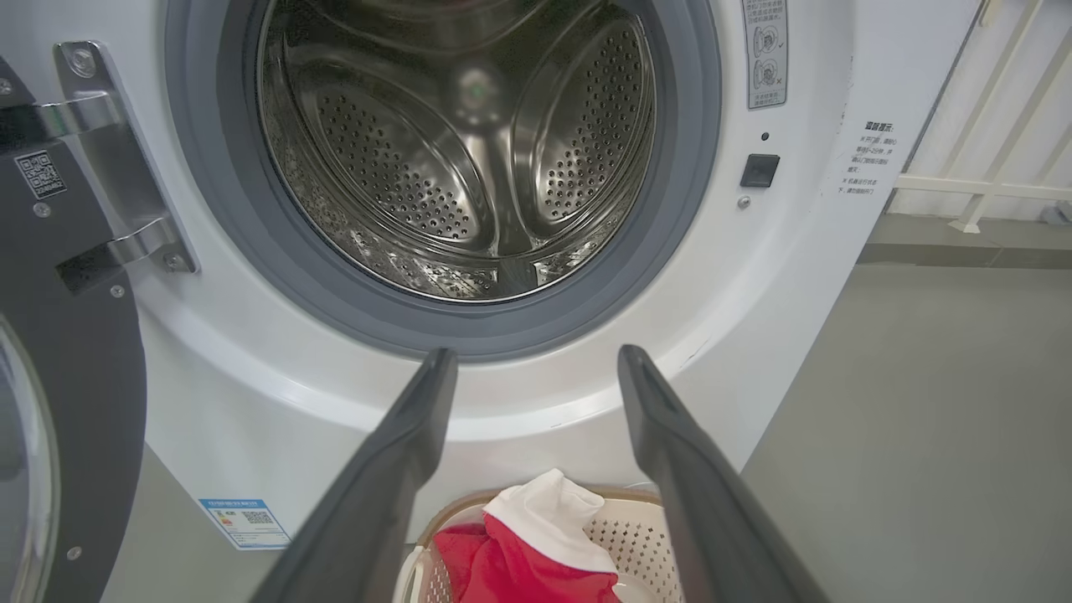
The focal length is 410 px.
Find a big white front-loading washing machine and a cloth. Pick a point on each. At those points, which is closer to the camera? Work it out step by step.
Big white front-loading washing machine: at (530, 182), depth ≈ 62.4 cm
Cloth: at (523, 558), depth ≈ 38.1 cm
Comparison: 38.1 < 62.4
Closer to the camera: cloth
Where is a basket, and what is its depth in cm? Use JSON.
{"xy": [626, 530], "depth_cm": 45.1}
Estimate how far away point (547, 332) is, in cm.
35.2
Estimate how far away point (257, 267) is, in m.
0.29
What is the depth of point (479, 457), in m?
0.41
